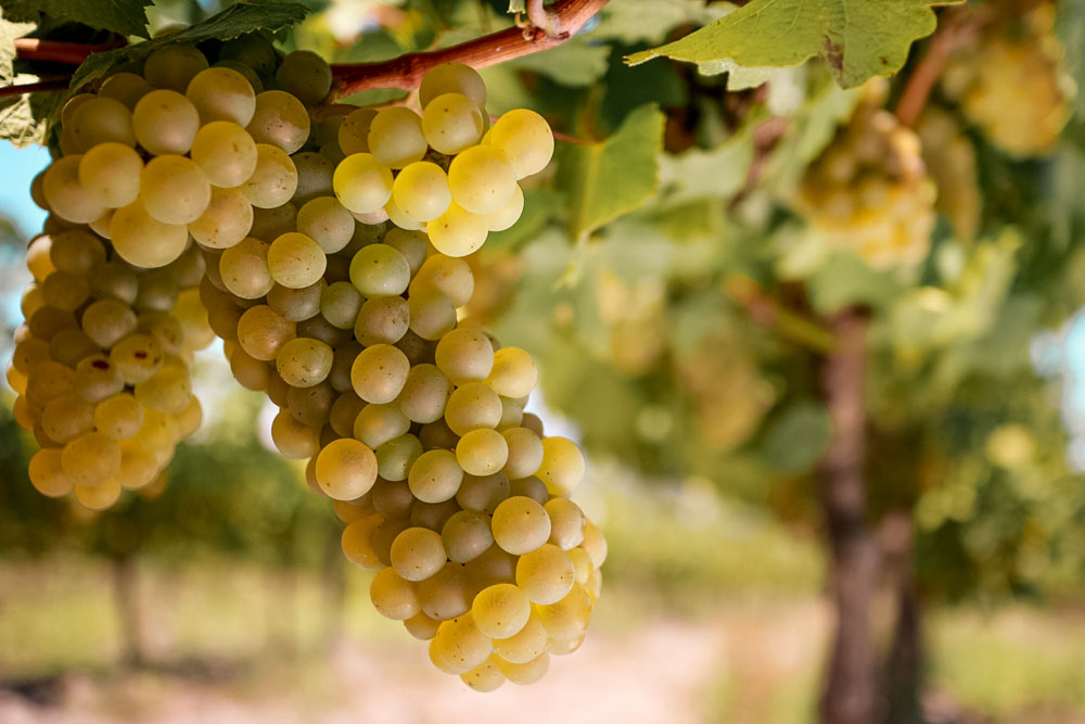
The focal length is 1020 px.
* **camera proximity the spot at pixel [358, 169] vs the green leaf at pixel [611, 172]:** the spot at pixel [358, 169]
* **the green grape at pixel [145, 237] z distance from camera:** 205 millimetres
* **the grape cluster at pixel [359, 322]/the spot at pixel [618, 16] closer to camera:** the grape cluster at pixel [359, 322]
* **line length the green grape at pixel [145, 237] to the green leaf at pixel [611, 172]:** 149 millimetres
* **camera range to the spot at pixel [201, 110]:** 209 millimetres
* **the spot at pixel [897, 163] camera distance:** 428 millimetres
